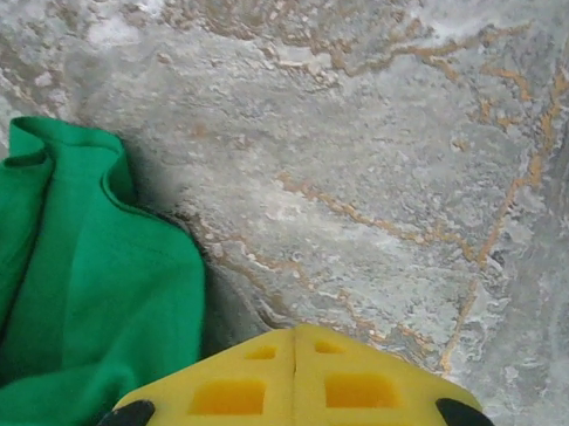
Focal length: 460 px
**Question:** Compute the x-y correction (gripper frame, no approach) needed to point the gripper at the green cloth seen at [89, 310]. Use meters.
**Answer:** Left 0.091 meters, down 0.070 meters

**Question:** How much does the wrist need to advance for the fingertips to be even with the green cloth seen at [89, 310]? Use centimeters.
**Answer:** Approximately 9.1 centimeters

